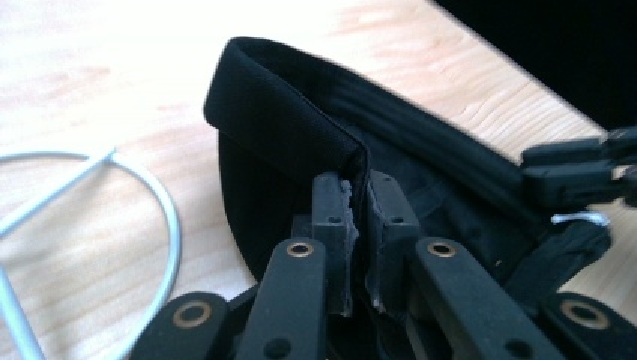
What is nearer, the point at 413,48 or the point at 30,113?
the point at 30,113

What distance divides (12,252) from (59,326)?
4.5cm

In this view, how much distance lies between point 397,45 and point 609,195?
0.776 ft

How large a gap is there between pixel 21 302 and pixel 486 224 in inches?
9.75

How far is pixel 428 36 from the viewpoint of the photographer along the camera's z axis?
365mm

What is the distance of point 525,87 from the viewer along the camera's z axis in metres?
0.346

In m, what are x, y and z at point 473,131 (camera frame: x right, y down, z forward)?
(0.135, -0.043, 0.283)

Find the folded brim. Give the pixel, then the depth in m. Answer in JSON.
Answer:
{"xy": [286, 113], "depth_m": 0.119}

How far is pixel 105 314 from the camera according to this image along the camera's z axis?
0.475 ft

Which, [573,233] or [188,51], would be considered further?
[188,51]

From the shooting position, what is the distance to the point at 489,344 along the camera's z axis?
47mm

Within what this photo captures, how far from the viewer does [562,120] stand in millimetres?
324

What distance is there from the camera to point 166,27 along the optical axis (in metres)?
0.273

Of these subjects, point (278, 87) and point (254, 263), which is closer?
point (278, 87)

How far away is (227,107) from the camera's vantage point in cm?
13.8

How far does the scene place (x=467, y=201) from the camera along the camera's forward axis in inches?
8.50

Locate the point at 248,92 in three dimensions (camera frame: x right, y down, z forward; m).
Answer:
(-0.027, -0.034, 0.127)

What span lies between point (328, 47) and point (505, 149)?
0.184 meters
